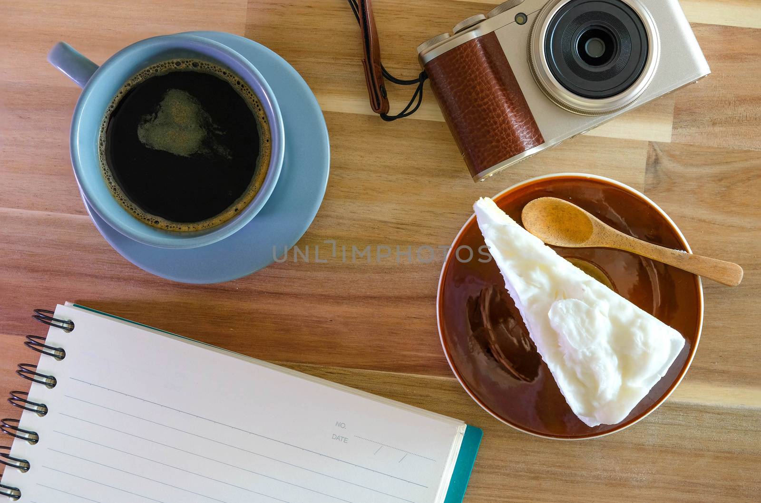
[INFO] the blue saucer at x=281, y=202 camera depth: 31.2 centimeters.
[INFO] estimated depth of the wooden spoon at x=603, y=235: 30.8 centimeters.
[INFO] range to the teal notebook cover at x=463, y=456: 33.4 centimeters.
